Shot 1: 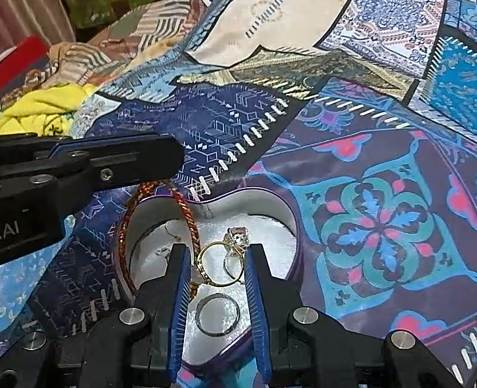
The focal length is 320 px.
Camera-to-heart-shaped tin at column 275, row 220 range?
16.5 cm

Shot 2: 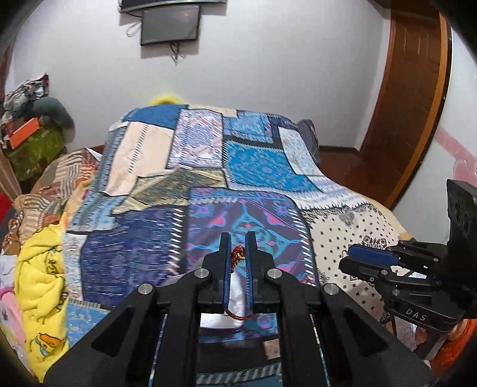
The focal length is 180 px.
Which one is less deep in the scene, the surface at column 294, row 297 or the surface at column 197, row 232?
The surface at column 294, row 297

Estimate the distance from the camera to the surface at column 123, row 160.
44.1 cm

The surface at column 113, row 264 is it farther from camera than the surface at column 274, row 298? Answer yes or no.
Yes

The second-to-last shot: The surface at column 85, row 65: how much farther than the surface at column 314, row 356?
67.2 cm

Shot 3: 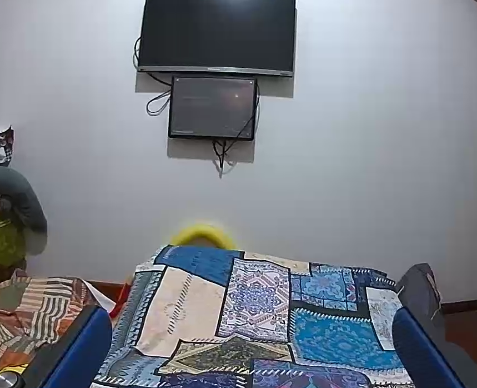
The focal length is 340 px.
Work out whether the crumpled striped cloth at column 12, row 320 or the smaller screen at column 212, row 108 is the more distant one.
The smaller screen

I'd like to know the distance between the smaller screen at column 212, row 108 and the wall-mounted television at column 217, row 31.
37.5 cm

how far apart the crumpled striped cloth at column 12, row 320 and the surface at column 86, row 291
28.4 cm

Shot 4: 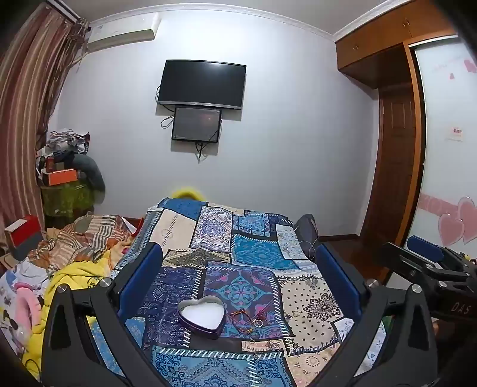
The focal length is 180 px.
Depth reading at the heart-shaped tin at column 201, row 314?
30.2 cm

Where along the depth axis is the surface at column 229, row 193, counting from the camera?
167.1 cm

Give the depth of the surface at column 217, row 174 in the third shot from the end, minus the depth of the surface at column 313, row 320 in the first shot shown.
36.1 cm

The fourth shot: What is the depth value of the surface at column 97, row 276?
39.3 cm

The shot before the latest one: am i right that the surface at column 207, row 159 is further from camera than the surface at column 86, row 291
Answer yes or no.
Yes

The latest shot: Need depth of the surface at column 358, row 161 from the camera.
181.6 cm

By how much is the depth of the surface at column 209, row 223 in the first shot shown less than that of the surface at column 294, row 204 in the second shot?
17.1 cm

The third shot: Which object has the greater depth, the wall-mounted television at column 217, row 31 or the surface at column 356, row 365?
The wall-mounted television at column 217, row 31

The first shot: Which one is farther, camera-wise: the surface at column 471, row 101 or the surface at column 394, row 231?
The surface at column 471, row 101

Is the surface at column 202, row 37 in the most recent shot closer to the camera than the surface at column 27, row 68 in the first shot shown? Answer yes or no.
No

